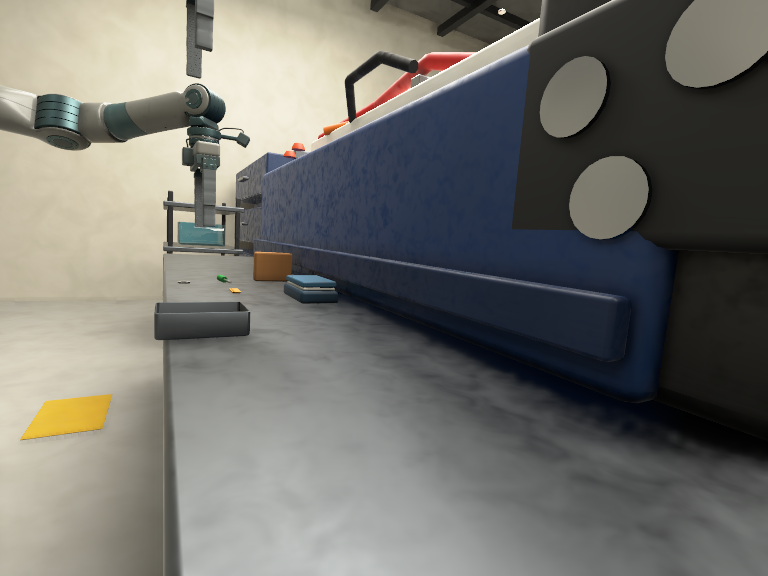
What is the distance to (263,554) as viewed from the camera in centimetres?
23.6

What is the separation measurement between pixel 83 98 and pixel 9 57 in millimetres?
691

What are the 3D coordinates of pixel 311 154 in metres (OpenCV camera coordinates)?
(-0.280, -0.516, 1.553)

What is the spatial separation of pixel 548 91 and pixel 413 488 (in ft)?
1.855

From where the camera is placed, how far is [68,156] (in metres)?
4.623

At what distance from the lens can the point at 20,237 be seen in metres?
4.520

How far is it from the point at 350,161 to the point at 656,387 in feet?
3.253

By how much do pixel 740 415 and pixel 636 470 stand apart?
17.6cm

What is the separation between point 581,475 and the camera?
34.4 cm

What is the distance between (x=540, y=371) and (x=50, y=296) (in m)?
5.838

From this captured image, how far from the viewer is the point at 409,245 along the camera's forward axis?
3.056 ft

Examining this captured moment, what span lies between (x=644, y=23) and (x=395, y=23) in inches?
274.66

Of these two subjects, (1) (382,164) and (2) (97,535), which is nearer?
(1) (382,164)

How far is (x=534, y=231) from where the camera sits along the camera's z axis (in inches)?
24.34

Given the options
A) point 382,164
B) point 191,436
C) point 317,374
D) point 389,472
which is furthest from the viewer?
point 382,164

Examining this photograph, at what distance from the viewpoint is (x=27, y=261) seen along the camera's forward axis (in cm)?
457.7

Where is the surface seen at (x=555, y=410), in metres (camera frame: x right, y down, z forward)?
(0.205, 0.147, 0.481)

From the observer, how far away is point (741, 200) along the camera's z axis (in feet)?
1.303

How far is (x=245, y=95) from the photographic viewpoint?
17.784 feet

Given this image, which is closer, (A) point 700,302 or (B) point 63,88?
(A) point 700,302

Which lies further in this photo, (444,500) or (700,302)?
(700,302)

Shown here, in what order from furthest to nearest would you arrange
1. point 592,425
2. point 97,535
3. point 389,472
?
point 97,535 → point 592,425 → point 389,472

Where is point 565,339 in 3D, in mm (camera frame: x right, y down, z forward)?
(237, 67, 524)
